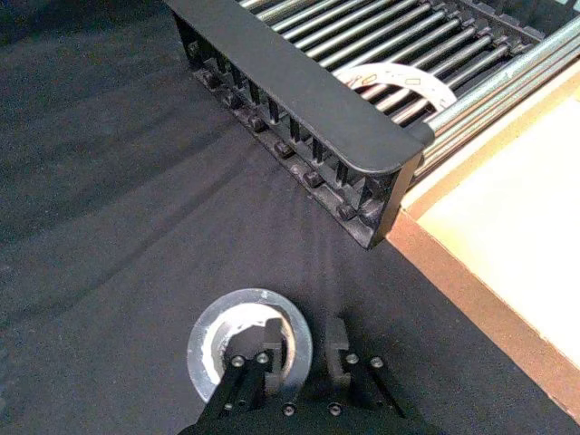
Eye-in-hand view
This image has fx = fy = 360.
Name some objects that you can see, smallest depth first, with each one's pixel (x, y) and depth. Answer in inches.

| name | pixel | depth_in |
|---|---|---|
| black metal roller rack | [358, 162] | 5.5 |
| white ring | [439, 95] | 9.8 |

